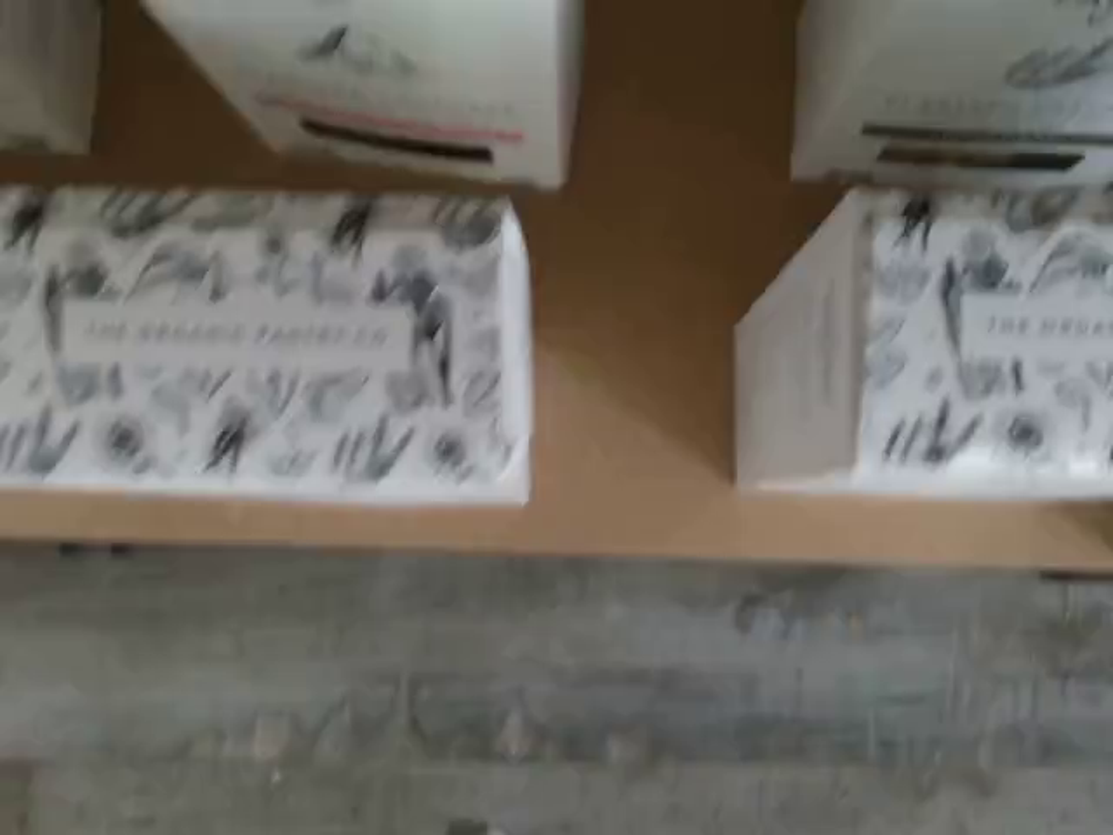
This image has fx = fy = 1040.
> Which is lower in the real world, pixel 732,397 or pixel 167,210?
The one that's lower is pixel 732,397.
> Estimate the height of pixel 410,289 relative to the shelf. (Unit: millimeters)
Pixel 410,289 is 187 mm above the shelf.
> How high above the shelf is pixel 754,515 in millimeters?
Relative to the shelf, the height of pixel 754,515 is 0 mm.
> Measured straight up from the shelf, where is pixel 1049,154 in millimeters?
Measured up from the shelf, pixel 1049,154 is at 45 mm.
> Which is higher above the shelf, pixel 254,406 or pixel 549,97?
The one that's higher is pixel 254,406.
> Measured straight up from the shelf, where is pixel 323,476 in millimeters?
Relative to the shelf, the height of pixel 323,476 is 182 mm.
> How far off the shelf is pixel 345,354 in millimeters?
Pixel 345,354 is 186 mm above the shelf.
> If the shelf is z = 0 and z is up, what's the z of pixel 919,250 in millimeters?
Pixel 919,250 is 186 mm above the shelf.
